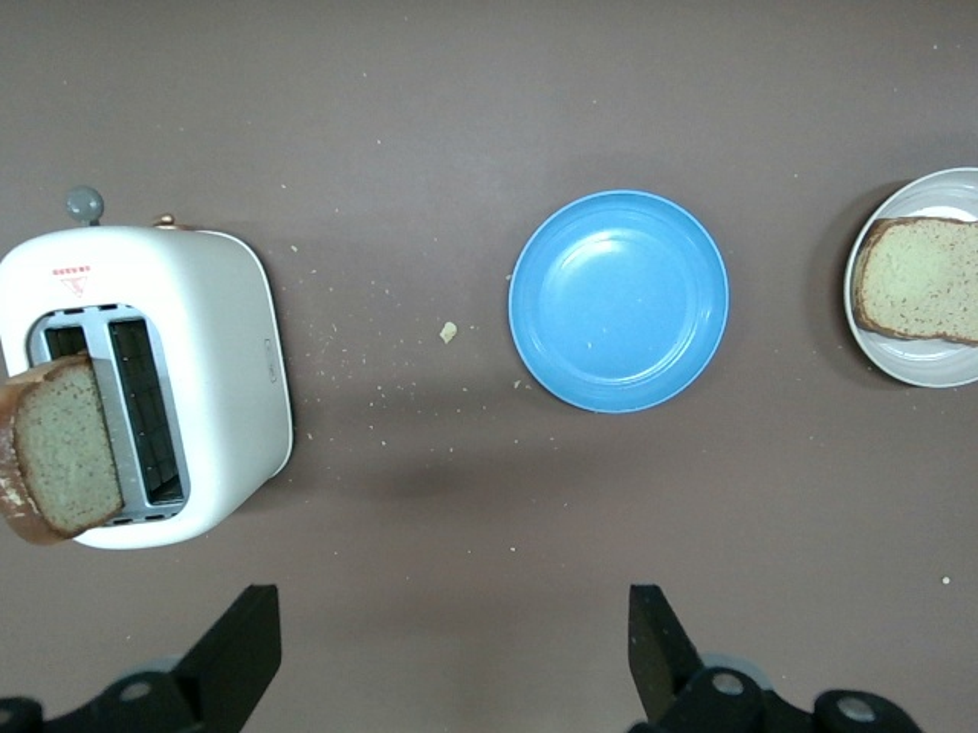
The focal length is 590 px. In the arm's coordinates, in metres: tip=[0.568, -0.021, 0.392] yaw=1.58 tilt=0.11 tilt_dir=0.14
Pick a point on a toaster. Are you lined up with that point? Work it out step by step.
Toaster: at (168, 306)
Spot straight below the gripper: (476, 355)
Gap right in the picture: about -0.196 m
Gap up in the picture: about 0.065 m
Picture right, in the arm's axes = (cos(yaw), sin(yaw)) = (cos(1.58), sin(1.58)) = (-0.009, 1.000)
Picture up, in the arm's axes = (-sin(yaw), cos(yaw)) = (-1.000, -0.009)
Move = gap right * picture right + gap up * picture up = -0.196 * (-0.009, 1.000) + 0.065 * (-1.000, -0.009) = (-0.063, -0.197) m
Goal = tip + move = (0.568, -0.021) + (-0.063, -0.197) = (0.505, -0.218) m
Distance to move = sqrt((-0.063)^2 + (-0.197)^2) = 0.207 m
Lined up (within 0.02 m)? 0.207 >= 0.02, so no
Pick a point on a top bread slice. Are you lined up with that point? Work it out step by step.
Top bread slice: at (58, 480)
Spot straight below the gripper: (476, 355)
Gap right in the picture: about -0.248 m
Gap up in the picture: about -0.034 m
Picture right, in the arm's axes = (cos(yaw), sin(yaw)) = (cos(1.58), sin(1.58)) = (-0.009, 1.000)
Picture up, in the arm's axes = (-sin(yaw), cos(yaw)) = (-1.000, -0.009)
Move = gap right * picture right + gap up * picture up = -0.248 * (-0.009, 1.000) + (-0.034) * (-1.000, -0.009) = (0.036, -0.248) m
Goal = tip + move = (0.568, -0.021) + (0.036, -0.248) = (0.604, -0.269) m
Distance to move = sqrt(0.036^2 + (-0.248)^2) = 0.251 m
Lined up (within 0.02 m)? 0.251 >= 0.02, so no
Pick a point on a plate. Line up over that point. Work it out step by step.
Plate: at (619, 293)
Spot straight below the gripper: (476, 355)
Gap right in the picture: about 0.132 m
Gap up in the picture: about 0.055 m
Picture right, in the arm's axes = (cos(yaw), sin(yaw)) = (cos(1.58), sin(1.58)) = (-0.009, 1.000)
Picture up, in the arm's axes = (-sin(yaw), cos(yaw)) = (-1.000, -0.009)
Move = gap right * picture right + gap up * picture up = 0.132 * (-0.009, 1.000) + 0.055 * (-1.000, -0.009) = (-0.056, 0.132) m
Goal = tip + move = (0.568, -0.021) + (-0.056, 0.132) = (0.512, 0.111) m
Distance to move = sqrt((-0.056)^2 + 0.132^2) = 0.143 m
Lined up already (within 0.02 m)? 0.143 >= 0.02, so no
